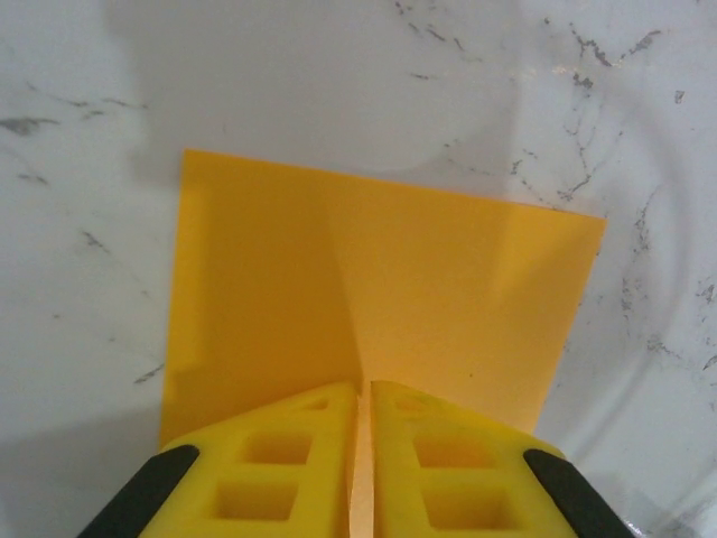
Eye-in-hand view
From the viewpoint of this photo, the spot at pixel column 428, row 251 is 0.088 m away.
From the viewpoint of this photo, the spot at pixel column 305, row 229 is 0.073 m away.
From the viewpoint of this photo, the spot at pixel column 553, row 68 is 0.090 m away.
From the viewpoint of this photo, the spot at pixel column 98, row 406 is 0.067 m away.
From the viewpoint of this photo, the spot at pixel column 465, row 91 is 0.081 m away.
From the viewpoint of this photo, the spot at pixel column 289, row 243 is 0.072 m away.
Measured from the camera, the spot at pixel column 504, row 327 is 0.107 m away.
